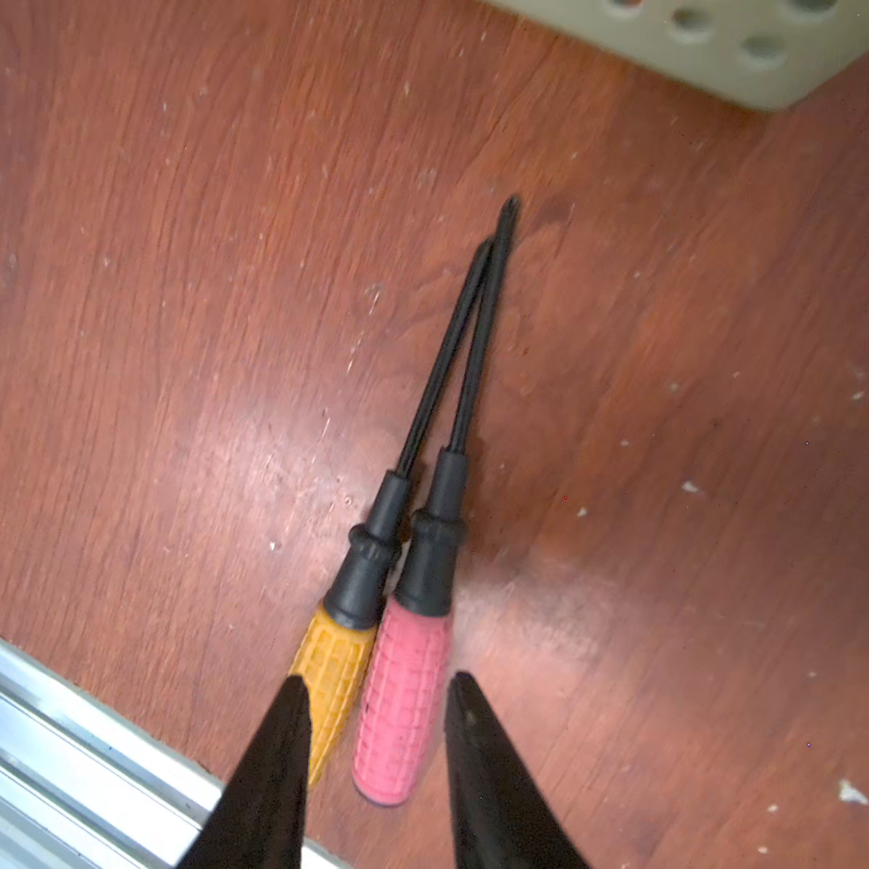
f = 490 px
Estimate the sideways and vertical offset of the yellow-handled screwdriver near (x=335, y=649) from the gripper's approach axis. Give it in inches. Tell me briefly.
Move the gripper 0.6 inches left and 1.1 inches down.

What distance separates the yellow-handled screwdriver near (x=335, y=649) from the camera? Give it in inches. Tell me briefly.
About 5.5 inches from the camera.

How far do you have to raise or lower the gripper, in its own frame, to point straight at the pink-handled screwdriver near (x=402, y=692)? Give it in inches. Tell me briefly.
It's 1.3 inches down.

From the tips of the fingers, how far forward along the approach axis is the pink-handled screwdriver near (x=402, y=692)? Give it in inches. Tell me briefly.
That'd be 1.1 inches.

